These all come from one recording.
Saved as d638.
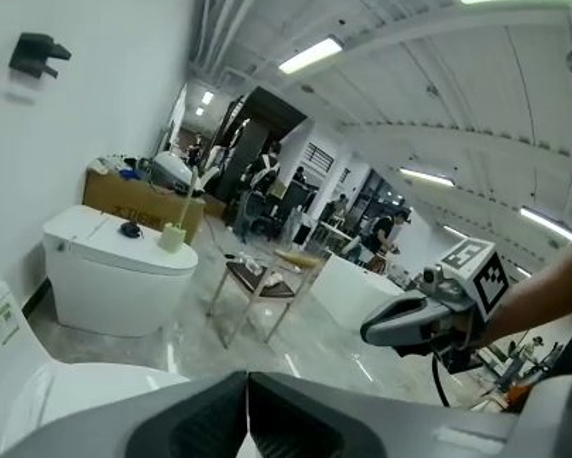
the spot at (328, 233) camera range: 4.74 metres
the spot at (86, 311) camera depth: 0.65 metres
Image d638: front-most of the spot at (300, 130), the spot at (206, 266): the spot at (206, 266)
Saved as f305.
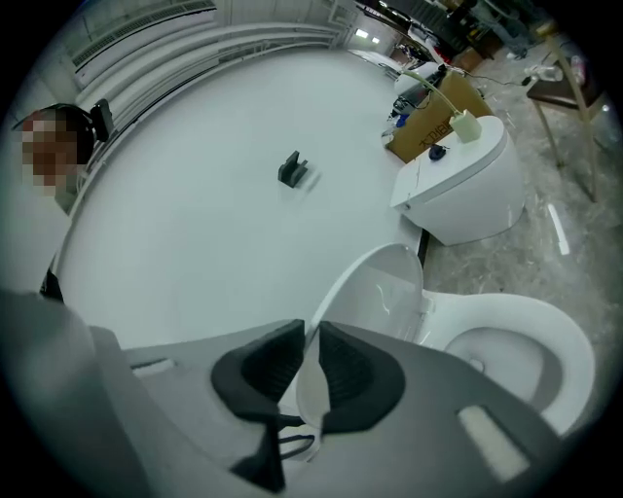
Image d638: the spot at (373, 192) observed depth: 5.38 metres
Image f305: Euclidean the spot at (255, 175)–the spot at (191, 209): 0.39 metres
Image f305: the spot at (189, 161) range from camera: 0.64 metres
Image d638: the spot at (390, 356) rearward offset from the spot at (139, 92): 0.63 metres
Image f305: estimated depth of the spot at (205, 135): 0.69 metres
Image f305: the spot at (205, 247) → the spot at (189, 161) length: 0.55 metres
